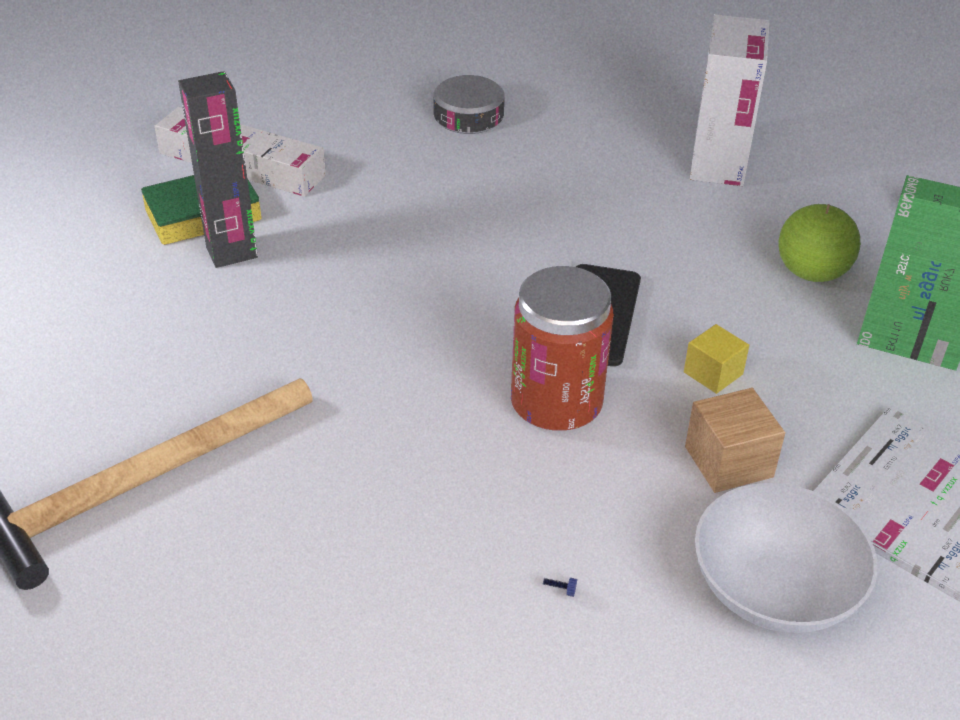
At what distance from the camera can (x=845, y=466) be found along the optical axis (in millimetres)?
1081

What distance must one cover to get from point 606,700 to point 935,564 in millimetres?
300

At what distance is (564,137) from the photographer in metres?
1.48

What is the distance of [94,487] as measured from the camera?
103.2 centimetres

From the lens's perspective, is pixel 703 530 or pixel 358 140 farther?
pixel 358 140

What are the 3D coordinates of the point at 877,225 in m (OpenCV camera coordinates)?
(0.433, -0.147, 1.357)

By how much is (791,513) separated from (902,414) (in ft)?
0.60

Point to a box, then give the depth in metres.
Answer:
[219, 167], 1.210 metres

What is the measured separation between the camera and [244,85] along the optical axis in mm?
1554

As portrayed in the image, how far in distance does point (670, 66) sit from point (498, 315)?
54.6 cm

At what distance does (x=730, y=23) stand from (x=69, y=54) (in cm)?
84.0

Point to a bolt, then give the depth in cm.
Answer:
[563, 585], 98.4 cm

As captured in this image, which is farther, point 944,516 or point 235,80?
point 235,80

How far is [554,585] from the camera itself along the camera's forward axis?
3.231 ft

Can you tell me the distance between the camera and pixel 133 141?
1458 millimetres

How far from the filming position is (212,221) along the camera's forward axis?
1.25 metres

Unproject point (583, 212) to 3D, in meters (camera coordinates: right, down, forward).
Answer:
(0.114, -0.162, 1.367)

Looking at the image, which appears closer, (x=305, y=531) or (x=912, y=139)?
(x=305, y=531)

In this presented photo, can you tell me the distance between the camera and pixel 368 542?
1024 millimetres
